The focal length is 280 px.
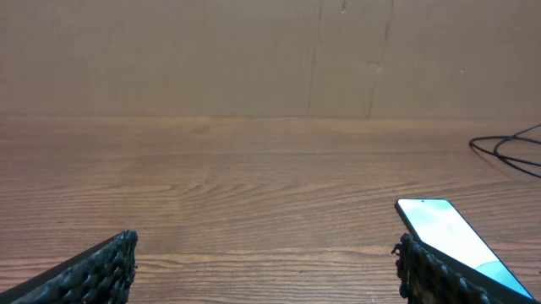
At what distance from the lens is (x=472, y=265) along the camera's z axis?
0.29 meters

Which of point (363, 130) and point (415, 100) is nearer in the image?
point (363, 130)

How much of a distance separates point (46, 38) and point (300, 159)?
0.50m

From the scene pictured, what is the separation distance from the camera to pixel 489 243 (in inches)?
12.62

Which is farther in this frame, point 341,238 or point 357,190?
point 357,190

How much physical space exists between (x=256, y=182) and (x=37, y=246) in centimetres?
26.3

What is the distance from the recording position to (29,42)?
0.49 meters

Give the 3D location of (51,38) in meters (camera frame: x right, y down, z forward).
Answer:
(-0.394, -0.206, 0.489)

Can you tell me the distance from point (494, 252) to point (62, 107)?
74.6 cm

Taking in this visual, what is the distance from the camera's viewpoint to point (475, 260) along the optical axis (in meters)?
0.29

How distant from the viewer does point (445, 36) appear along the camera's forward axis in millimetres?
571

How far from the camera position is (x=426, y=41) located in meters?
0.57

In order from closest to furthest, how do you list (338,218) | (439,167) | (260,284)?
(260,284)
(338,218)
(439,167)

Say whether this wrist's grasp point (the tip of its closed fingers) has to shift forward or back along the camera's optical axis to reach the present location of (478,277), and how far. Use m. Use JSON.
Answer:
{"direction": "back", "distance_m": 0.029}

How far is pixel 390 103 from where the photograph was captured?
63.3 centimetres

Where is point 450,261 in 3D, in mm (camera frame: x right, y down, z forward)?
(49, 30, 74)

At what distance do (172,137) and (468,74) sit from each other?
2.170ft

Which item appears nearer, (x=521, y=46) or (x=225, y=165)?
(x=225, y=165)

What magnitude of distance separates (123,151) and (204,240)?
25.4 cm

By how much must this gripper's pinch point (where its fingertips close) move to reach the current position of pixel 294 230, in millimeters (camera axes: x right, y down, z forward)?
(29, 60, 232)

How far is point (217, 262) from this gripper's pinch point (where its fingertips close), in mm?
214

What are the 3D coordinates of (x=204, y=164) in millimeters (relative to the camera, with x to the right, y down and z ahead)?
(-106, 19, 442)

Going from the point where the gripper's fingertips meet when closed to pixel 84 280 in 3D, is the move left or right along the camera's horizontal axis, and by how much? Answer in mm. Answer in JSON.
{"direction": "left", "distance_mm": 47}

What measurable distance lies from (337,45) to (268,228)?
406 millimetres

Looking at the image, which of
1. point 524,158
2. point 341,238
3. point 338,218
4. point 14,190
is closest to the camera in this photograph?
point 341,238

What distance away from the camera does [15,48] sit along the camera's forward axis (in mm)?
490

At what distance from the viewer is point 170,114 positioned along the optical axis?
23.05 inches
